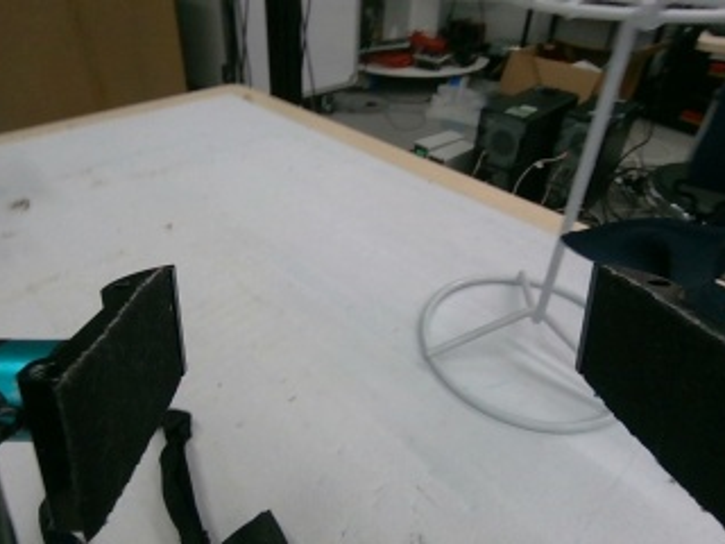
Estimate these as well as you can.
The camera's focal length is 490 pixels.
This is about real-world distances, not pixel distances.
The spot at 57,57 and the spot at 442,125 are 1.71 m apart.
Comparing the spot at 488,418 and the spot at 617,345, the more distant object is the spot at 488,418.
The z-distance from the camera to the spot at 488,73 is 3.06 m.
